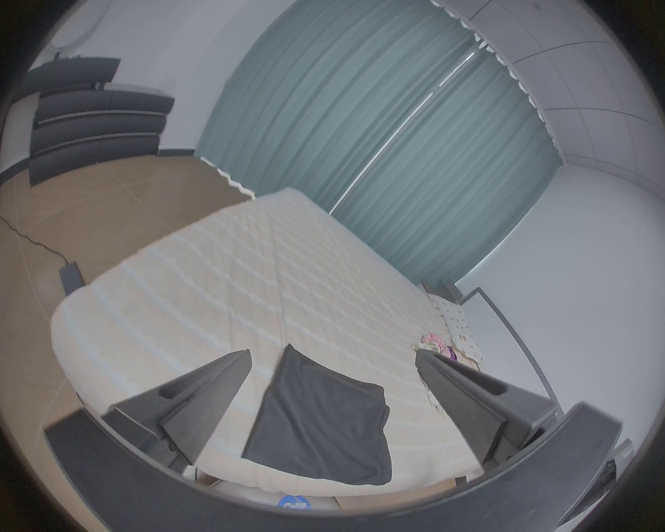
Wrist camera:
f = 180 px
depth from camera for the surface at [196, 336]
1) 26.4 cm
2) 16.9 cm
1
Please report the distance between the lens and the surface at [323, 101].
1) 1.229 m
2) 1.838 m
1
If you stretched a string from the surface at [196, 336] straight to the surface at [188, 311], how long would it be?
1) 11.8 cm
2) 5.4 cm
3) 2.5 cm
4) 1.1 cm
2
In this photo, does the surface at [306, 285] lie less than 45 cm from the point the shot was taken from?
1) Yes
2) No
2
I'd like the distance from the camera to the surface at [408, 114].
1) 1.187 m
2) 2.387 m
1
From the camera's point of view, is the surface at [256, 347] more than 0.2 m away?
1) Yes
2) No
1
